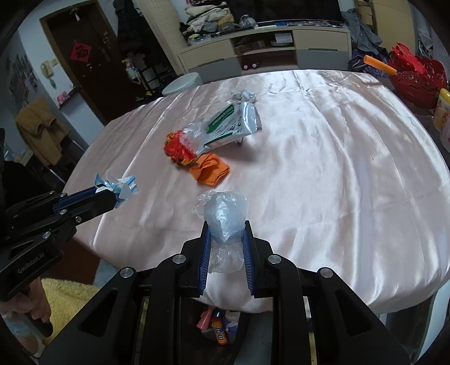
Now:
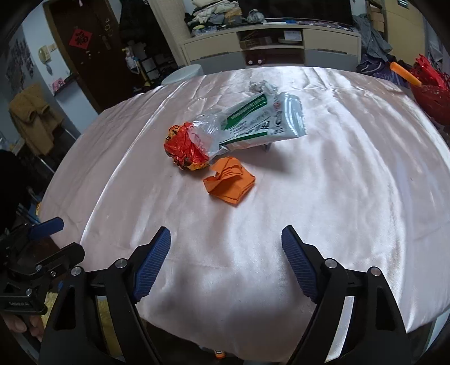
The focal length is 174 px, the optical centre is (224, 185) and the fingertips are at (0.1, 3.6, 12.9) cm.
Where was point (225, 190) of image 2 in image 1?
[207, 177]
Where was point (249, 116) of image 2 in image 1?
[224, 121]
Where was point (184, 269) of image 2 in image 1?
[177, 235]
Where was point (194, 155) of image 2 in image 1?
[184, 154]
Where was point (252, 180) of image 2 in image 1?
[226, 168]
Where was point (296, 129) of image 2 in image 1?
[251, 128]
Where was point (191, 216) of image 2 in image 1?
[184, 198]
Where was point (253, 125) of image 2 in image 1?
[226, 128]
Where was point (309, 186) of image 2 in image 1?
[271, 170]
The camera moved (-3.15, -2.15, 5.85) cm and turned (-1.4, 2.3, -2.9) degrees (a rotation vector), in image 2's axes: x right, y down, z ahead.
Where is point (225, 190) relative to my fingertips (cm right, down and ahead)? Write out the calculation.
Same point in image 1: (207, 177)
Lens distortion: small
Corrected for the turn = (207, 177) rotated by (1.4, -2.3, 2.9) degrees = (200, 172)
Parallax in x = 200 - 225 = -25 px
Pixels from centre = 200 - 224 = -24 px
Depth = (focal length * move right - pixels from centre * move ahead) / parallax = (174 * (-3.15) - (-24) * 5.85) / (-25) = (-548.1 - (-140.4)) / (-25) = -407.7 / (-25) = 16.3 cm
Right of the camera = (x - centre x) * depth / focal length = (225 - 224) * 16.3 / 174 = 0.1 cm
Down from the camera = (y - centre y) * depth / focal length = (190 - 185) * 16.3 / 174 = 0.5 cm
From the fingertips = (right, down, depth) - fingertips = (0.1, 0.5, 16.3) - (0.1, 3.6, 12.9) = (0.0, -3.1, 3.4) cm
Would closing now pinch that exact spot? no
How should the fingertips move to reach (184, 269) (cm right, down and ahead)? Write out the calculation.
Same point in image 1: (177, 235)
Lens distortion: too large to triangulate
Depth ~ 13.6 cm
Right of the camera ~ -3.5 cm
Down from the camera ~ 7.4 cm
From the fingertips = (right, down, depth) - fingertips = (-3.5, 7.4, 13.6) - (0.1, 3.6, 12.9) = (-3.6, 3.8, 0.7) cm
Would closing now pinch that exact spot? no
